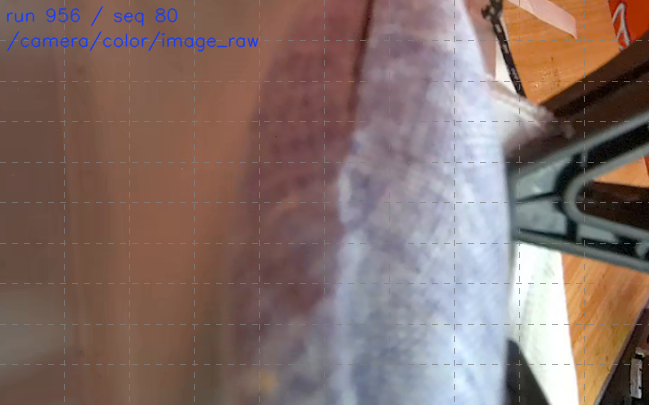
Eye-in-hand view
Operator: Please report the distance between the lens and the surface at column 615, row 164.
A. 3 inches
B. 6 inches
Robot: A
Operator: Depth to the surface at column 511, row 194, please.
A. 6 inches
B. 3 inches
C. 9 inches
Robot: B
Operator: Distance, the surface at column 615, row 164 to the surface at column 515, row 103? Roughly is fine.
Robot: 1 inch.
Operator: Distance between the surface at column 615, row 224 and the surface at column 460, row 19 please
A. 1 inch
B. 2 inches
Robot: B
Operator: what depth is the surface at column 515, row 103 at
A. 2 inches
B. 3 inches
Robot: B
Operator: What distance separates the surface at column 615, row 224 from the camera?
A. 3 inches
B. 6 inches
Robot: A
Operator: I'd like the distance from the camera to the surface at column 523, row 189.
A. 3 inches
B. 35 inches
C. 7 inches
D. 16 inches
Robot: A
